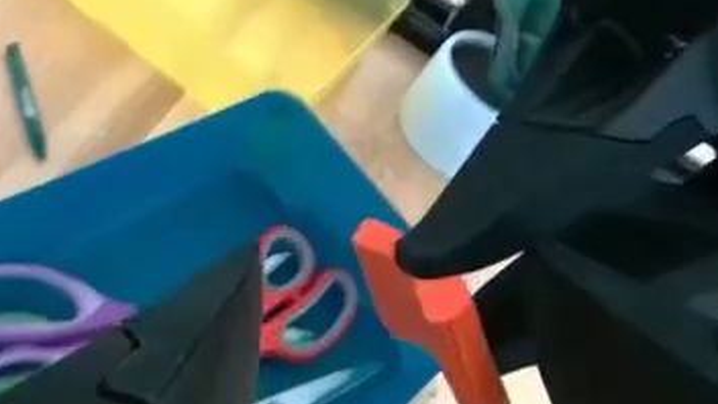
Query: Roughly how far is the spot at pixel (117, 239) from the red eraser seen at (431, 319) in the actual scene in millimetres?
Result: 303 mm
Query: Roughly how far is the spot at pixel (149, 378) from the spot at pixel (643, 319) in the actual scene in millimetres?
Result: 54 mm
Query: Roughly how far is the spot at pixel (547, 52) from the spot at pixel (614, 276) in the actual scene in millimetres?
Result: 60 mm
Query: Roughly how far is the spot at pixel (596, 319) from the spot at pixel (523, 325) in the actual scene in millimetres?
Result: 29 mm
